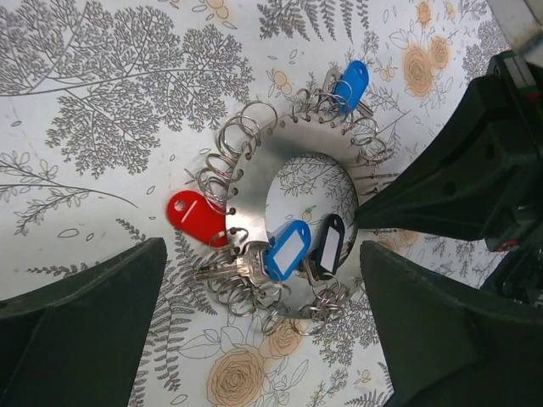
Question: If a scanner bar swept this photo starting at its right side, which would it pass over sooner, the blue-tagged key at <289, 249> or the red-tagged key at <189, 212>?
Answer: The blue-tagged key.

Question: Would sliding the red-tagged key at <189, 212> a little leftward in the image bring it nearer to the blue-tagged key at <289, 249>?
Answer: No.

